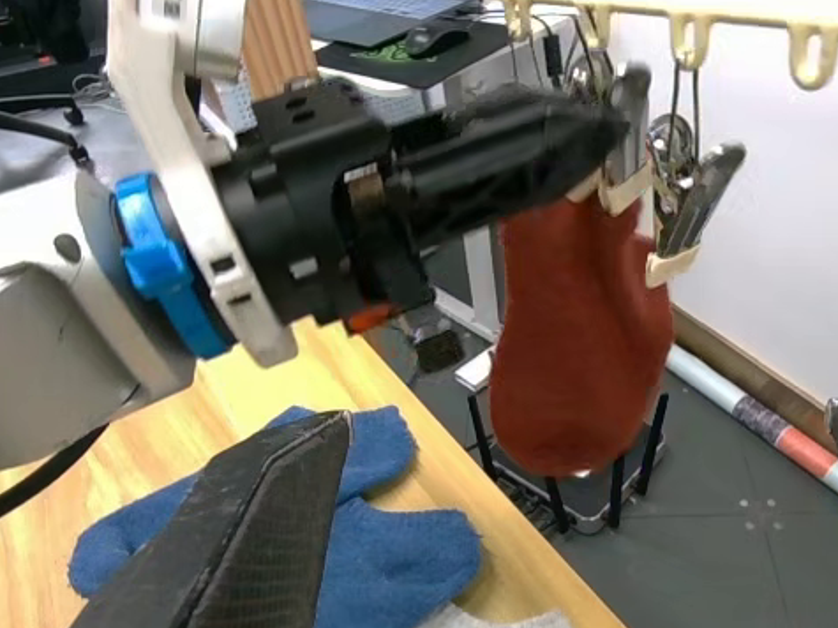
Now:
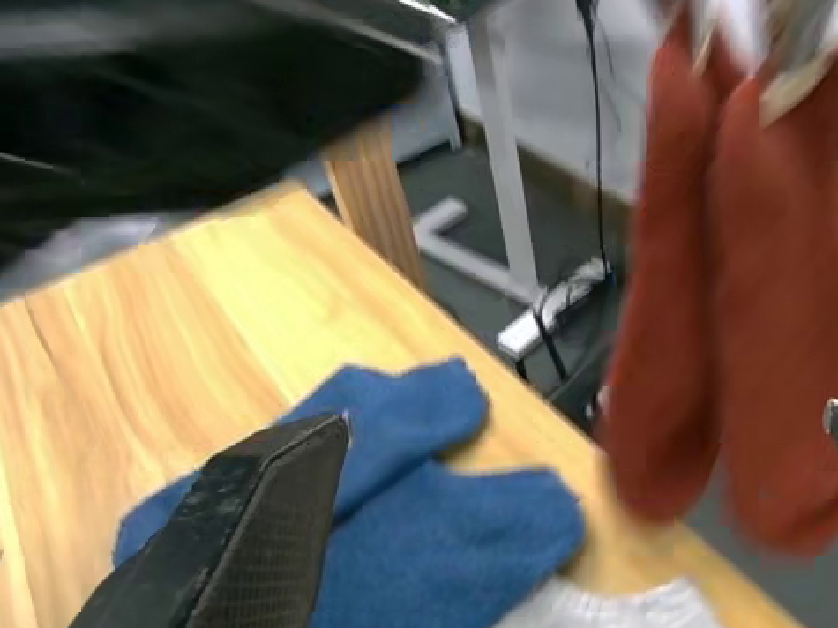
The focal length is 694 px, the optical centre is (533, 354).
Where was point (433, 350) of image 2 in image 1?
[372, 399]
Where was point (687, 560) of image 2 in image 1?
[561, 595]
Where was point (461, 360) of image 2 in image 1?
[395, 409]
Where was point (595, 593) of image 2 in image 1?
[483, 620]
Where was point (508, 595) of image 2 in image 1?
[410, 618]
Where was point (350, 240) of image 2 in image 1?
hidden
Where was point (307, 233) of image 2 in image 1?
hidden
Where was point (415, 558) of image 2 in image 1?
[335, 583]
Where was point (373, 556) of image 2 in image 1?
hidden
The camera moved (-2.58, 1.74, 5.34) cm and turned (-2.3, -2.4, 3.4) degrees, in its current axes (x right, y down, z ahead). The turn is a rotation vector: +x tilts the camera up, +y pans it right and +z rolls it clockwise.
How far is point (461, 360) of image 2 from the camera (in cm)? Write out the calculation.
Match in image 1: (395, 409)
Lens distortion: small
Without the rotation = (395, 409) rotated by (2.3, 2.4, -3.4) degrees = (428, 388)
Disparity in x = 428 - 461 = -33 px
Pixels from centre = 428 - 533 = -105 px
Depth = (focal length * move right - pixels from centre * move ahead) / disparity = (694 * (-2.58) - (-105) * 5.34) / (-33) = (-1790.52 - (-560.7)) / (-33) = -1229.82 / (-33) = 37.3 cm
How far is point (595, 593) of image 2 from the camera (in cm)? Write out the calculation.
Match in image 1: (483, 620)
Lens distortion: small
Without the rotation = (483, 620) rotated by (2.3, 2.4, -3.4) degrees = (527, 590)
Disparity in x = 527 - 595 = -68 px
Pixels from centre = 527 - 533 = -6 px
Depth = (focal length * move right - pixels from centre * move ahead) / disparity = (694 * (-2.58) - (-6) * 5.34) / (-68) = (-1790.52 - (-32.04)) / (-68) = -1758.48 / (-68) = 25.9 cm
